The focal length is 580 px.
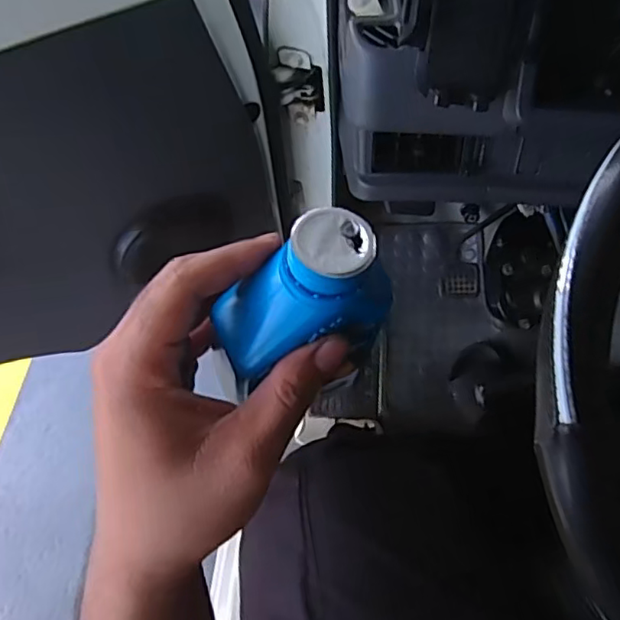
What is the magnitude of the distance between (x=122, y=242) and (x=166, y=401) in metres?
0.570

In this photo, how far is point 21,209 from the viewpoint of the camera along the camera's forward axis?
77.1 cm

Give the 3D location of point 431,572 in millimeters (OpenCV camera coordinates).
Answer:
(95, 200, 458)

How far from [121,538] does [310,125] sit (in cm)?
64.9

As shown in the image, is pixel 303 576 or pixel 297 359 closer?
pixel 297 359

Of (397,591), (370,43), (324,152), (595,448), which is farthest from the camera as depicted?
(324,152)

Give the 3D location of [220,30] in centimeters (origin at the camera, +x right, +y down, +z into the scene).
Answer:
(-9.3, -29.4, 60.0)

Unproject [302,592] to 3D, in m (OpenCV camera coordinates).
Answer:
(-0.003, 0.203, 0.447)

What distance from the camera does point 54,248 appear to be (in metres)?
0.812

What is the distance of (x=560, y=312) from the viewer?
268 millimetres

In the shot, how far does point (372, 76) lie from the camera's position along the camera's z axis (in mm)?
420

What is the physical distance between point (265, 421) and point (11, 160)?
652 millimetres

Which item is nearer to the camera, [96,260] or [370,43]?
[370,43]

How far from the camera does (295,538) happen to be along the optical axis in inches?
18.15

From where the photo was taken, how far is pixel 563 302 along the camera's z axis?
0.876 ft

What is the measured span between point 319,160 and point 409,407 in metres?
0.454

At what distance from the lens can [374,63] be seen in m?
0.414

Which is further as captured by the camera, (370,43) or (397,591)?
(397,591)

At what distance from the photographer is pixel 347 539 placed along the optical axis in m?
0.461

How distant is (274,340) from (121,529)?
0.092 meters

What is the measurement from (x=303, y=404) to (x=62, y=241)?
66.8cm

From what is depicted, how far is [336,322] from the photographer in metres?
0.249

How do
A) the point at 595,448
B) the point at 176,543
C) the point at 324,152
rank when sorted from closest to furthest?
the point at 176,543, the point at 595,448, the point at 324,152
